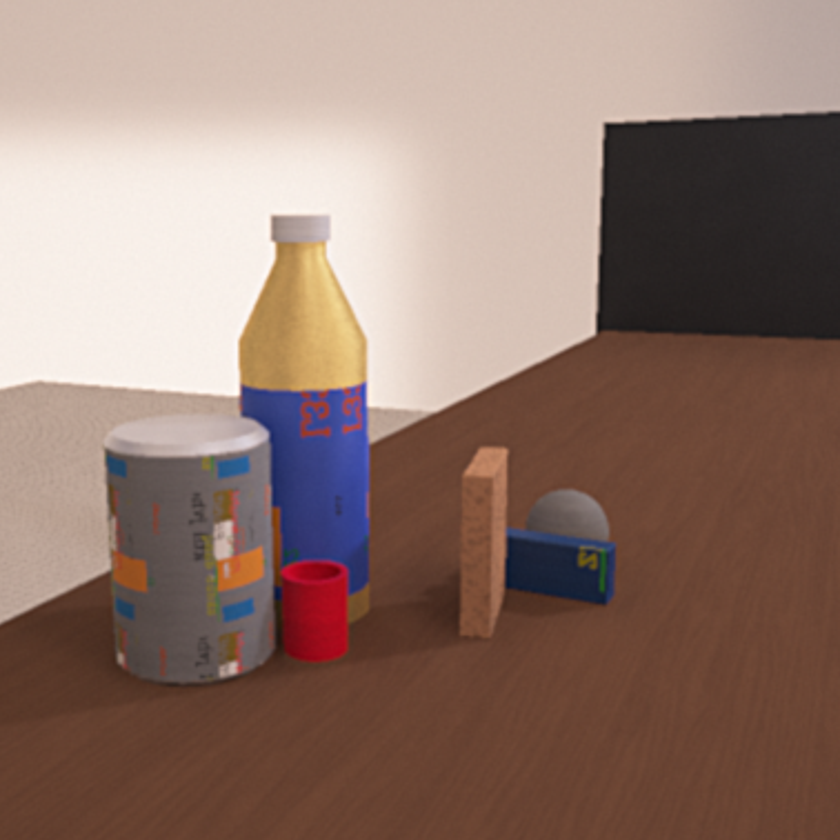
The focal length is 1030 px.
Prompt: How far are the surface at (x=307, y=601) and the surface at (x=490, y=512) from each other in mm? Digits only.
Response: 96

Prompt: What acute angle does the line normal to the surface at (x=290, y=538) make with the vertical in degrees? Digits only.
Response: 90

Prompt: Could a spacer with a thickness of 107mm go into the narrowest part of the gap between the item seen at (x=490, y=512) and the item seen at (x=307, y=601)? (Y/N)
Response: N.

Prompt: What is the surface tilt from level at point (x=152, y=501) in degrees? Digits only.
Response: 90

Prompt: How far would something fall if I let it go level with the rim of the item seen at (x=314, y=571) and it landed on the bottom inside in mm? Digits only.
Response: 36

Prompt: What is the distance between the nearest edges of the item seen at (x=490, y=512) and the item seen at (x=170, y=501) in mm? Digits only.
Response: 91

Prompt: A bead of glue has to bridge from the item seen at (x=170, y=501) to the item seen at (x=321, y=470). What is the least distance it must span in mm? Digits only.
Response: 10

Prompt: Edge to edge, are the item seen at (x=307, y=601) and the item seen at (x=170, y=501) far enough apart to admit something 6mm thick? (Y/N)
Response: N.

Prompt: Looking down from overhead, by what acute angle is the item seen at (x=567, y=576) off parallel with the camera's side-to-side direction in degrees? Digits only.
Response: 25

